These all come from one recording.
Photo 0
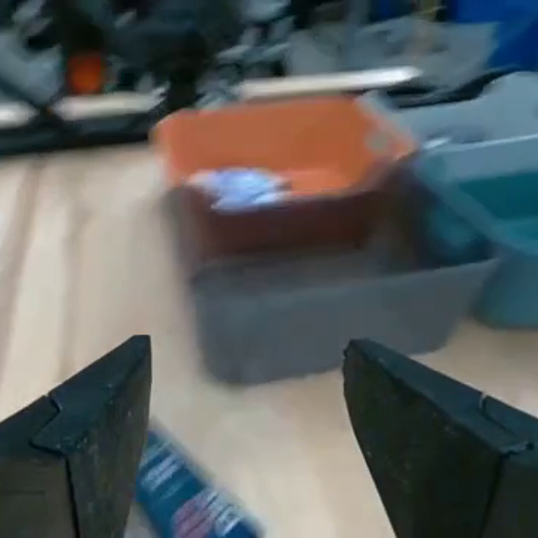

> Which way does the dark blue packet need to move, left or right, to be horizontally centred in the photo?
Right.
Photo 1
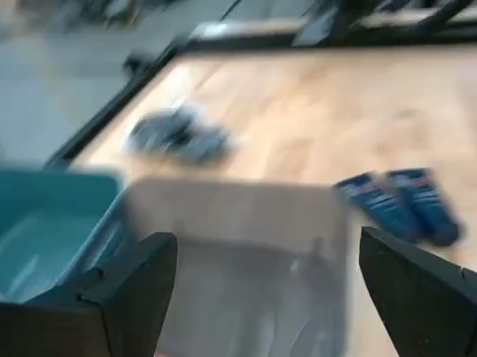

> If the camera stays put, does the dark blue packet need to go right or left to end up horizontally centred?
Left.
